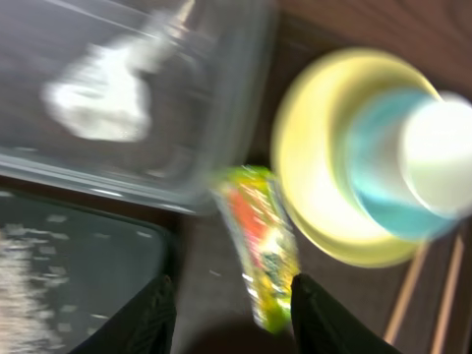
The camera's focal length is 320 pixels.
To wedge a folded napkin into the gap between the crumpled white tissue located at <99, 93> and the yellow-green wrapper located at <263, 245>, which side of the yellow-green wrapper located at <263, 245> should it go against, from the camera's view: left or right?
Answer:
left
In a Cartesian frame with y pointing up over the image, would subtracting the y of the yellow-green wrapper located at <263, 245> from the y of the crumpled white tissue located at <99, 93> give a positive or negative number?
Answer:
positive
If the wrist camera were rolled a half turn about its viewing axis before the shot, which side of the yellow-green wrapper located at <263, 245> would the crumpled white tissue located at <99, 93> appear on, right or left?
Answer:
right
A curtain is raised over the photo from its bottom edge. Which of the yellow-green wrapper located at <263, 245> or the crumpled white tissue located at <99, 93> gets covered first?
Answer:
the yellow-green wrapper
